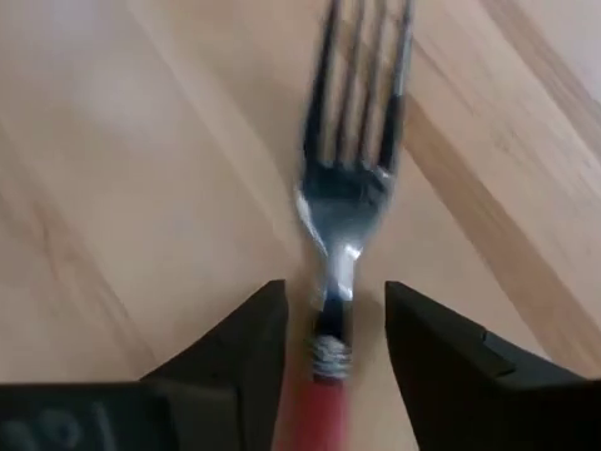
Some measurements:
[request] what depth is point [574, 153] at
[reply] The range from the camera to point [574, 153] is 4.5 inches.
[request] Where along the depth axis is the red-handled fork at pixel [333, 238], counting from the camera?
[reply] Measured from the camera, the red-handled fork at pixel [333, 238] is 4.3 inches away.
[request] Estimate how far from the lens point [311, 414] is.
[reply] Along the camera's viewing axis, point [311, 414] is 4.2 inches out.
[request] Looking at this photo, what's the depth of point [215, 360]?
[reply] As far as I can tell, point [215, 360] is 2.5 inches from the camera.
